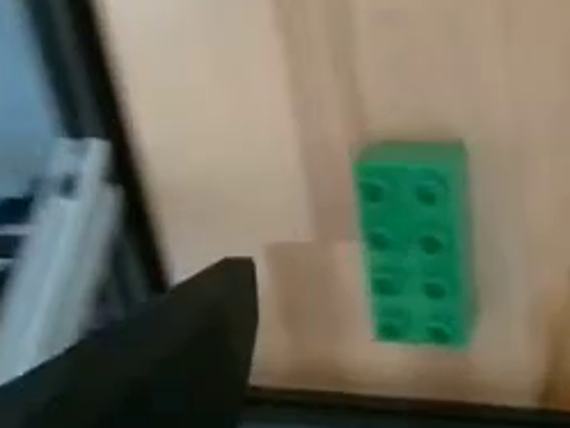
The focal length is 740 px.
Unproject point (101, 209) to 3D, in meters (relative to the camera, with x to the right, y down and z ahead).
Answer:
(-0.063, -0.002, 0.274)

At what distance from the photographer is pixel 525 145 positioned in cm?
20.4

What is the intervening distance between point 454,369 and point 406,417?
0.027m

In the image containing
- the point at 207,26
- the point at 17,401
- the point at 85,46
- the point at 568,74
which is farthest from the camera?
the point at 85,46

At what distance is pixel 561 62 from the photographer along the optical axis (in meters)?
0.192

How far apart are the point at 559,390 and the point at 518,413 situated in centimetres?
1.6

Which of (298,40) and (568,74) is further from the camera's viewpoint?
(298,40)

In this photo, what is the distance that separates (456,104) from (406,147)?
2.0 centimetres

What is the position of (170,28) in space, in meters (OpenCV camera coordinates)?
(-0.036, -0.059, 0.241)

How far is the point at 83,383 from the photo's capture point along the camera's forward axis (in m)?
0.070

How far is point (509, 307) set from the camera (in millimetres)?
224

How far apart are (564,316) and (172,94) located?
14.4 cm

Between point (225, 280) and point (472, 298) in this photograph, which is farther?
point (472, 298)

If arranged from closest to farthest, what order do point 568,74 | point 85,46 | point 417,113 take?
point 568,74
point 417,113
point 85,46

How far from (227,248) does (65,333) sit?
0.062 m

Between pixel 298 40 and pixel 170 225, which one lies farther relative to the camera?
pixel 170 225

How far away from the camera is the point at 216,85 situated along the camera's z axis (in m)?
0.241

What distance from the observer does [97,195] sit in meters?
0.273

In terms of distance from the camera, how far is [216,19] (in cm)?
23.2

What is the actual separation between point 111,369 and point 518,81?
6.21 inches

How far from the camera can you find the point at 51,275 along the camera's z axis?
0.268m

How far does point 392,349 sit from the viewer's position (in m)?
0.252

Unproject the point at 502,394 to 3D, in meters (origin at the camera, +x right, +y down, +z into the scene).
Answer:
(0.072, 0.060, 0.240)
